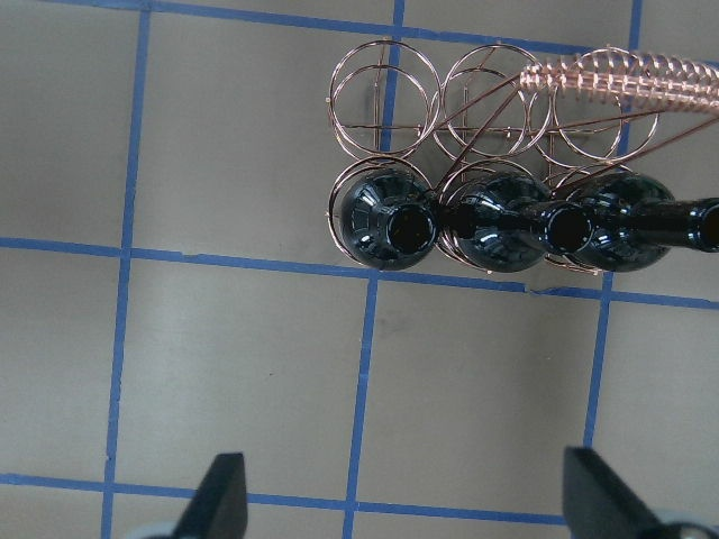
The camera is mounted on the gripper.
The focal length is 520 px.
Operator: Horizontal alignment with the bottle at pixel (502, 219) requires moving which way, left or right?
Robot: Right.
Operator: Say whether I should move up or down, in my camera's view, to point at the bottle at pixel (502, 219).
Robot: Up.
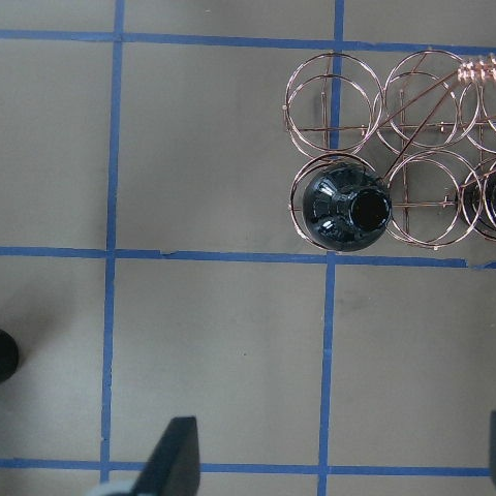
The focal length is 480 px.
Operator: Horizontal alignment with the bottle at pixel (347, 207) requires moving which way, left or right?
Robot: Right.
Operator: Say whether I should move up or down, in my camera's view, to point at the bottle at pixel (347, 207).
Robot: Up.
